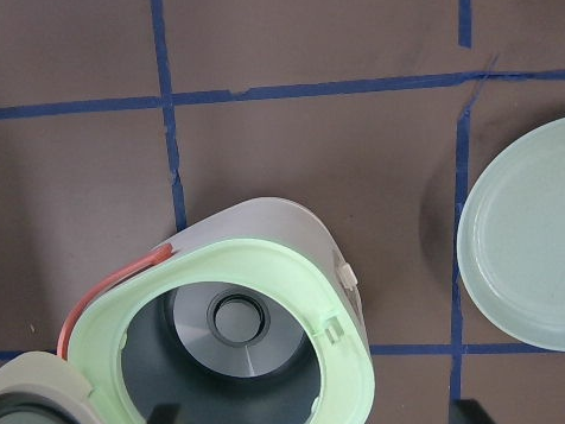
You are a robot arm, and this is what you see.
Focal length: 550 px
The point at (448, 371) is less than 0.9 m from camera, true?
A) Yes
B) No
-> A)
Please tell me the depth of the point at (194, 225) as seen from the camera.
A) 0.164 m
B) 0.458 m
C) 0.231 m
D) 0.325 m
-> B)
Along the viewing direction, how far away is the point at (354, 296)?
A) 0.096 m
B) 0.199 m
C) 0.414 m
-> C)
